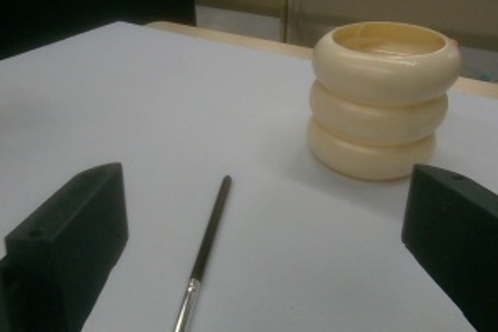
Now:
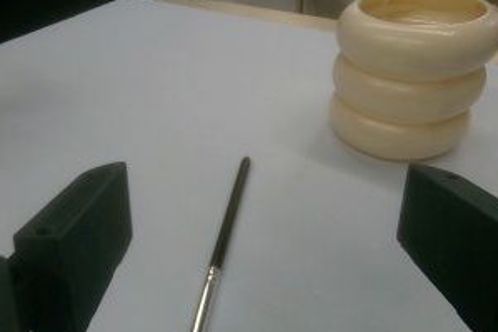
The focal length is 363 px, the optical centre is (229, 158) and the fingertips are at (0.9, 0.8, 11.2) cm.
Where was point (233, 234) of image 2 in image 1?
[214, 248]
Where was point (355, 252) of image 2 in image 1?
[333, 267]
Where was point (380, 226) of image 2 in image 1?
[356, 241]
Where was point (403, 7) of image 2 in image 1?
[373, 39]
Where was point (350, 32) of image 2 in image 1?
[325, 60]
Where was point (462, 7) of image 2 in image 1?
[424, 41]
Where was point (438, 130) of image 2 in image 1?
[407, 152]
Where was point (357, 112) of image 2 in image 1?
[332, 135]
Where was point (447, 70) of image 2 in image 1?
[412, 97]
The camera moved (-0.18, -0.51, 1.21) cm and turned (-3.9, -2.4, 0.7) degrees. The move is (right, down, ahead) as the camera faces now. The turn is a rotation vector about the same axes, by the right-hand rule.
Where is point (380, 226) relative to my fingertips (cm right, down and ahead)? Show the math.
Match in image 1: (356, 241)
Lens distortion: small
Corrected for the turn = (356, 241) rotated by (3.9, 2.4, -0.7) degrees = (372, 215)
Shift in y = 215 - 226 = -11 px
Pixels from centre = 215 - 158 = 57 px
Depth = (focal length * move down - pixels from centre * move ahead) / shift = (363 * (-0.51) - 57 * 1.21) / (-11) = (-185.13 - 68.97) / (-11) = -254.1 / (-11) = 23.1 cm
Right of the camera = (x - centre x) * depth / focal length = (380 - 229) * 23.1 / 363 = 9.6 cm
Down from the camera = (y - centre y) * depth / focal length = (226 - 158) * 23.1 / 363 = 4.3 cm
Offset = (right, down, depth) - fingertips = (9.6, 4.3, 23.1) - (0.9, 0.8, 11.2) = (8.7, 3.5, 11.9) cm
Is that point where the fingertips would close? no
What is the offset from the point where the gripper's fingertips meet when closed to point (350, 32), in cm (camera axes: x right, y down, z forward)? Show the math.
Match in image 1: (325, 60)
Lens distortion: small
Corrected for the turn = (325, 60) rotated by (3.9, 2.4, -0.7) degrees = (342, 30)
Shift in x = 342 - 350 = -8 px, too small to triangulate
Estimated depth ≈ 23.7 cm
Right of the camera = (x - centre x) * depth / focal length = (350 - 229) * 23.7 / 363 = 7.9 cm
Down from the camera = (y - centre y) * depth / focal length = (32 - 158) * 23.7 / 363 = -8.2 cm
Offset = (right, down, depth) - fingertips = (7.9, -8.2, 23.7) - (0.9, 0.8, 11.2) = (7.0, -9.0, 12.5) cm
Is that point where the fingertips would close? no
